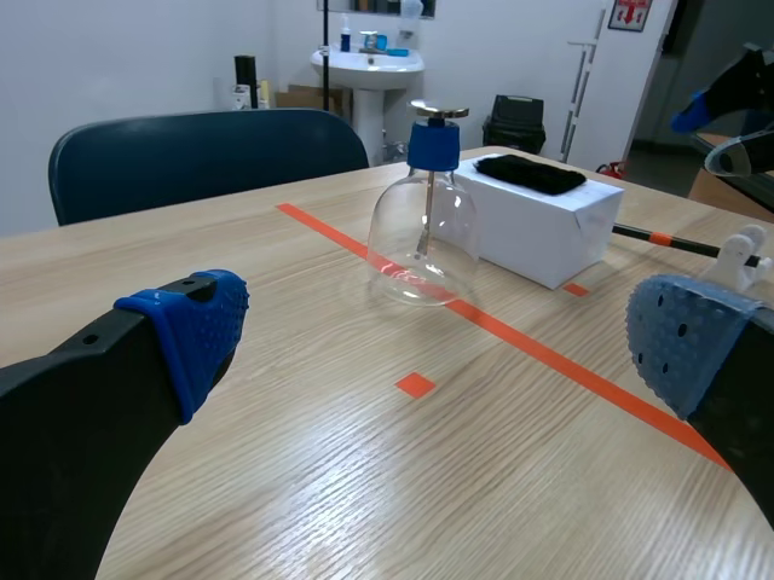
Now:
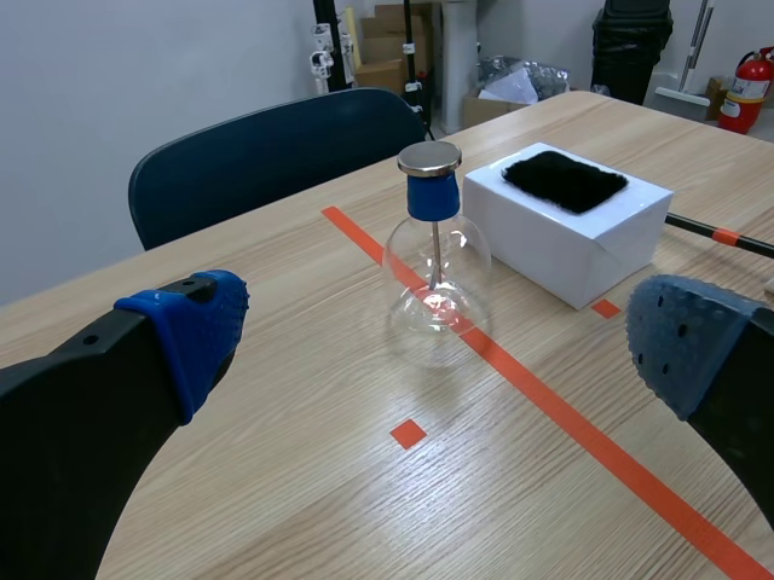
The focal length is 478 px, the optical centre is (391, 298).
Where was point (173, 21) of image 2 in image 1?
[85, 51]
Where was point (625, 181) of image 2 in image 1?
[584, 178]
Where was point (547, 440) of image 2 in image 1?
[558, 388]
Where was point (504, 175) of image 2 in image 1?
[477, 167]
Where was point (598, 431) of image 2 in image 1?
[603, 379]
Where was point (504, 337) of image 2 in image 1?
[491, 308]
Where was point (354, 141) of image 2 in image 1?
[302, 156]
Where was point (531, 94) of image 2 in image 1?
hidden
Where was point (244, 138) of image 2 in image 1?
[191, 131]
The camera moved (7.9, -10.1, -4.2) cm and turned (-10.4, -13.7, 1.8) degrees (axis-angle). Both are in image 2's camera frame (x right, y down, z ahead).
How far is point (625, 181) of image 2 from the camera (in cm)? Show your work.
In image 1: (584, 178)
Lens distortion: small
With the camera's turn undone = (584, 178) rotated by (10.4, 13.7, -1.8) degrees = (750, 44)
Shift in y = 44 − 181 = -137 px
Pixels from centre = 44 − 298 = -254 px
Depth = (focal length × move down − pixels from centre × move ahead) / shift = (478 × (-10.1) − (-254) × (-4.2)) / (-137) = (-4827.8 − 1066.8) / (-137) = -5894.6 / (-137) = 43.0 cm
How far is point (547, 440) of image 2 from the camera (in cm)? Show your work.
In image 1: (558, 388)
Lens distortion: small
With the camera's turn undone = (558, 388) rotated by (10.4, 13.7, -1.8) degrees = (698, 298)
Shift in x = 698 − 547 = 151 px
Pixels from centre = 698 − 391 = 307 px
Depth = (focal length × move right − pixels from centre × move ahead) / shift = (478 × 7.9 − 307 × (-4.2)) / 151 = (3776.2 − (-1289.4)) / 151 = 5065.6 / 151 = 33.5 cm
